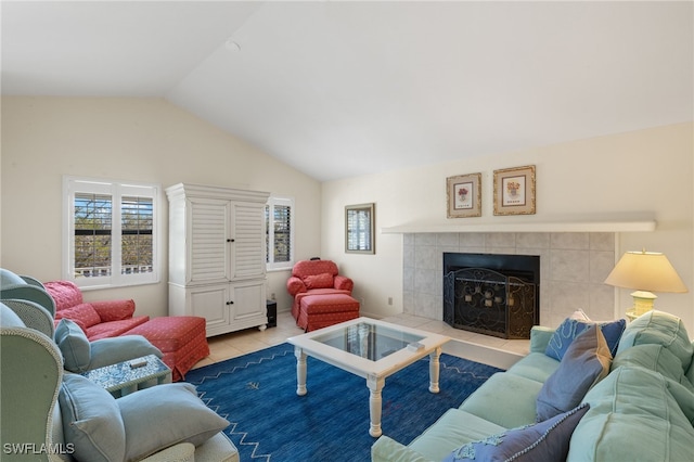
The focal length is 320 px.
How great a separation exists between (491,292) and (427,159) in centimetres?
184

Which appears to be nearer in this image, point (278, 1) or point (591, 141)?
point (278, 1)

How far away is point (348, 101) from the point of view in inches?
135

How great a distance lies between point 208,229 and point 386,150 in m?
2.49

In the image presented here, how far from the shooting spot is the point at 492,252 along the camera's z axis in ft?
12.5

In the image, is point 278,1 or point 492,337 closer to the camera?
point 278,1

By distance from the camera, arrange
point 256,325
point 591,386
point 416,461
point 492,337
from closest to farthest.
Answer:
point 416,461
point 591,386
point 492,337
point 256,325

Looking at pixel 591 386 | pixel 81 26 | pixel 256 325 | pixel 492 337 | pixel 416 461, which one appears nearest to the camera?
pixel 416 461

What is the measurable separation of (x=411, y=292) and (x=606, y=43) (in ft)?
10.8

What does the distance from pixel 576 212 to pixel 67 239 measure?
5.38 m

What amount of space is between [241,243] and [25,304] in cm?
296

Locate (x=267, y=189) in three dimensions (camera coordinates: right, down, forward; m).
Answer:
(-1.29, -0.68, 5.24)

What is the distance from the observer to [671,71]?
229 centimetres

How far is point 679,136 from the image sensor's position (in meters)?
2.75

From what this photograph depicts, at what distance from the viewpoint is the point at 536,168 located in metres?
3.50

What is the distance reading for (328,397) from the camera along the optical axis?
8.64 ft

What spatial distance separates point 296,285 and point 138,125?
293 cm

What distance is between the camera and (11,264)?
10.6 feet

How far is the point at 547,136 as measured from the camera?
3.28 metres

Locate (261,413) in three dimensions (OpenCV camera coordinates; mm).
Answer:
(-634, 1362, 2410)

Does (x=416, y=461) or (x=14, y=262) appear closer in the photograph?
(x=416, y=461)

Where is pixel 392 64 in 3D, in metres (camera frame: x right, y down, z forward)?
(0.39, -1.43, 2.78)

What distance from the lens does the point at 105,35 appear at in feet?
7.95
